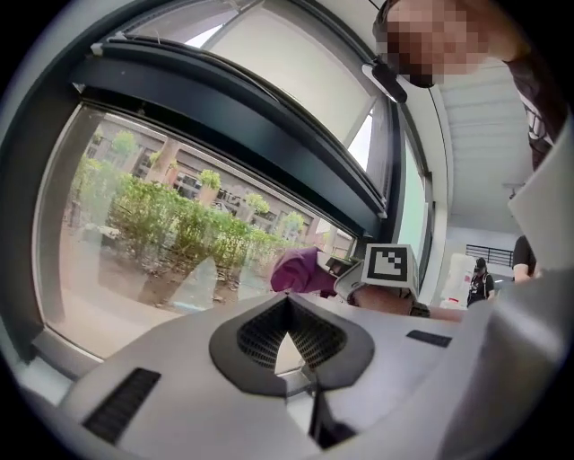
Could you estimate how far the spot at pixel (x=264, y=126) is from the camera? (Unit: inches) Approx. 6.6 inches.
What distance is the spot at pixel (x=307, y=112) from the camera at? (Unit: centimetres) Approx. 18.5 centimetres.
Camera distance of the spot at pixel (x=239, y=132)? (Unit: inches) Approx. 6.0 inches.
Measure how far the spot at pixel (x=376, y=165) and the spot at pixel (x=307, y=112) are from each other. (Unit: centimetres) Approx. 38.0 centimetres.
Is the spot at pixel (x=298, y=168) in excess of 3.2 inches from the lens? Yes.
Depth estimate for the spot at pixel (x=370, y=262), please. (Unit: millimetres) Approx. 167 millimetres.
